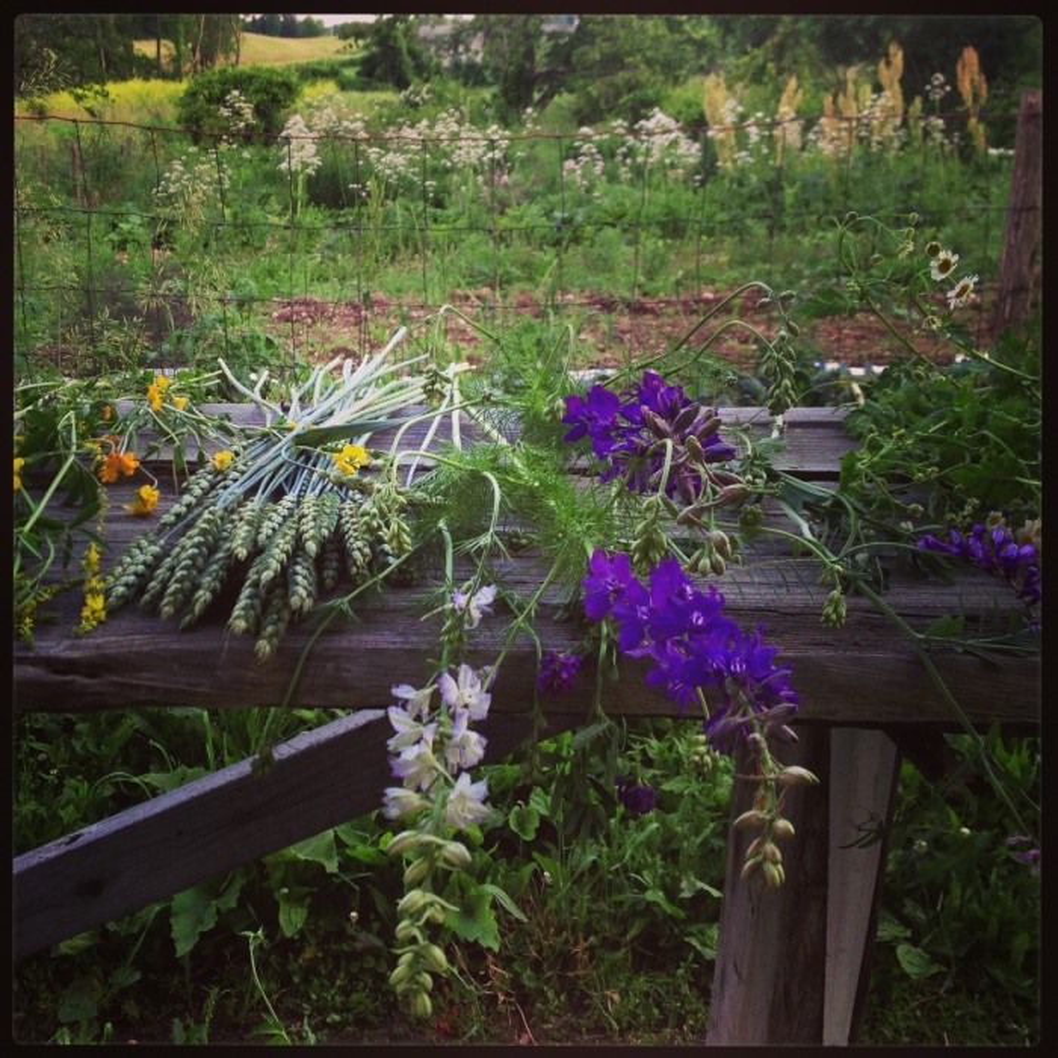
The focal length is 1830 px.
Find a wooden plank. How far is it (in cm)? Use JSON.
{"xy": [213, 829], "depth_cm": 130.2}
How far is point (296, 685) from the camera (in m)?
1.162
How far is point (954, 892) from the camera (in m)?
1.660
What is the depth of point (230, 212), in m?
1.470
